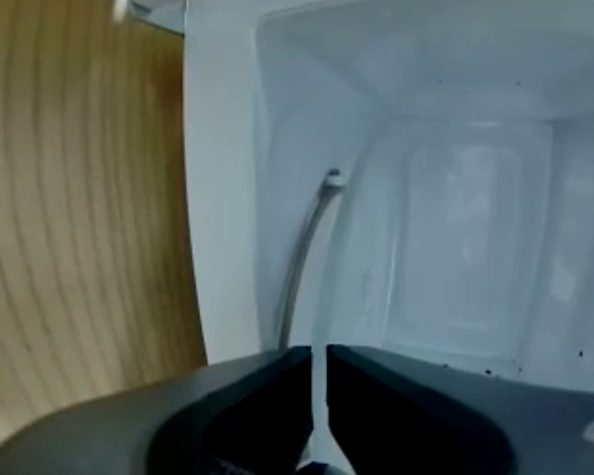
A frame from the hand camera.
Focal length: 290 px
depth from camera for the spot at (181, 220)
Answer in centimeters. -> About 10.8 centimeters
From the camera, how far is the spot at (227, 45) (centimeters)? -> About 6.7 centimeters
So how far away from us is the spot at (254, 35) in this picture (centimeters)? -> About 6.4 centimeters
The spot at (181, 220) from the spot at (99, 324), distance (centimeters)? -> About 4.7 centimeters
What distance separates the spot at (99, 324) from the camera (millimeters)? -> About 82 millimeters
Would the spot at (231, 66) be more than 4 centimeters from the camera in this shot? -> Yes
